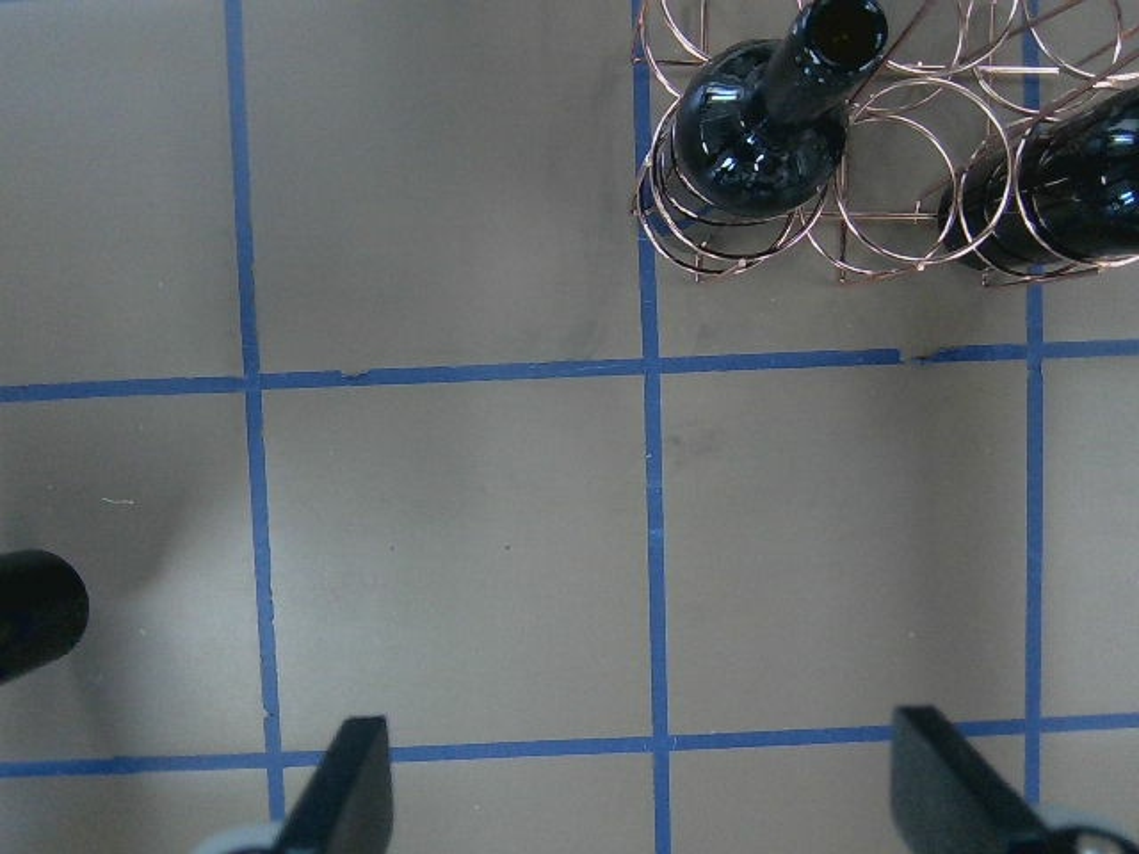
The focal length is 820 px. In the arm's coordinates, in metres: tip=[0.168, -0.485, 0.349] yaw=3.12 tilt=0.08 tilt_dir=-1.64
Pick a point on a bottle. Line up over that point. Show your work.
Bottle: pixel (760, 114)
Going straight down, the gripper lands at: (593, 513)
Gap right in the image ≈ 0.060 m
Gap up in the image ≈ 0.173 m
Image right, in the arm's axes = (cos(yaw), sin(yaw)) = (cos(3.12), sin(3.12)) = (-1.000, 0.022)
Image up, in the arm's axes = (-sin(yaw), cos(yaw)) = (-0.022, -1.000)
Move = gap right · image right + gap up · image up = 0.060 · (-1.000, 0.022) + 0.173 · (-0.022, -1.000) = (-0.064, -0.172) m
Goal = tip + move = (0.168, -0.485) + (-0.064, -0.172) = (0.104, -0.657) m
Length of the move = √((-0.064)² + (-0.172)²) = 0.184 m
Lined up before moving (within 0.02 m)? 0.184 ≥ 0.02, so no
